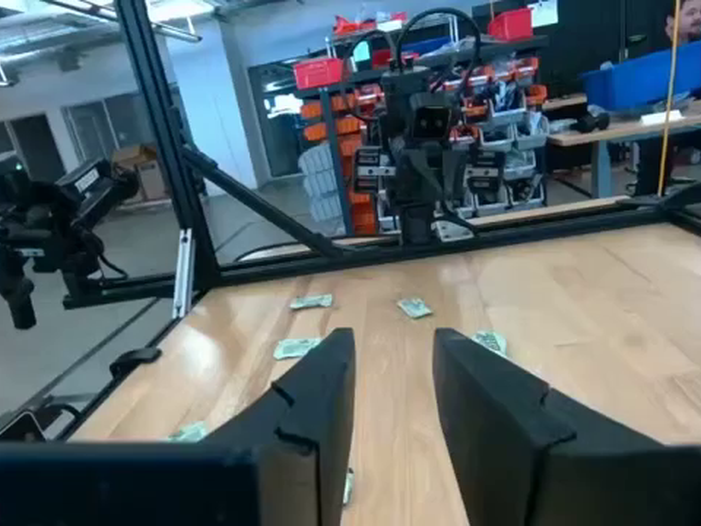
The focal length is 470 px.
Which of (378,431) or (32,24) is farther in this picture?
(32,24)

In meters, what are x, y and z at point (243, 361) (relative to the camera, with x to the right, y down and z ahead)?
(-0.119, 0.109, 0.525)

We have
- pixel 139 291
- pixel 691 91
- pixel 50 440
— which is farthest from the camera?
pixel 691 91

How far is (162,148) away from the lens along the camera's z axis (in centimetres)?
71.7

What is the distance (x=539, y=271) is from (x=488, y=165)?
152mm

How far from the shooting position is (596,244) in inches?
25.94

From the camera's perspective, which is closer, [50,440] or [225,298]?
[50,440]

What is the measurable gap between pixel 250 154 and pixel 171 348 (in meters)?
4.855

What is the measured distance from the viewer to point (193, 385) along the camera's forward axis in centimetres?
49.6

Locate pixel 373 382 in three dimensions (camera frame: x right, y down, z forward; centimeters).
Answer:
(2.1, 11.1, 44.1)

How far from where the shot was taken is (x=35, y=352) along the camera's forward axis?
2.824 meters

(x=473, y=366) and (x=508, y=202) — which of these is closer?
(x=473, y=366)

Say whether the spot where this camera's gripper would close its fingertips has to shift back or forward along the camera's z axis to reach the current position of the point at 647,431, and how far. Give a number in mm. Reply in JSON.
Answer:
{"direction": "forward", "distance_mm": 213}

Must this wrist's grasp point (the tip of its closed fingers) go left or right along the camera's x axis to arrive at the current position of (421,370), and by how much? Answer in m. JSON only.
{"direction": "right", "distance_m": 0.057}

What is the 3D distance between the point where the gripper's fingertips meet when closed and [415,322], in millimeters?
437

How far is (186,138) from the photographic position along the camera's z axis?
734 millimetres

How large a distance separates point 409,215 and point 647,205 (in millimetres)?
355

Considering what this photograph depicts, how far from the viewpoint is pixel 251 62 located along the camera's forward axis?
4.978m

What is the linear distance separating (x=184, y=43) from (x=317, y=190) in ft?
10.719

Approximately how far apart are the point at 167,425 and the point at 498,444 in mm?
426

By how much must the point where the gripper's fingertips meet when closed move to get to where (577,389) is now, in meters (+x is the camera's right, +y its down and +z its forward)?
(0.172, 0.082, 0.268)

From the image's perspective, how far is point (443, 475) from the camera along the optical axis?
0.319 meters

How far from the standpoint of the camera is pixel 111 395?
0.504 metres

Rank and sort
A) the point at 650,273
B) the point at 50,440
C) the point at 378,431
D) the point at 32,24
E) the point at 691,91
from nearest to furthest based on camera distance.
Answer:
the point at 378,431 → the point at 50,440 → the point at 650,273 → the point at 691,91 → the point at 32,24

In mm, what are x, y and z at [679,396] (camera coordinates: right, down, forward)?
(243, 98, 348)

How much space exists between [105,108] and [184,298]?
512.2 cm

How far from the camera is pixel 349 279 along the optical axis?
2.316ft
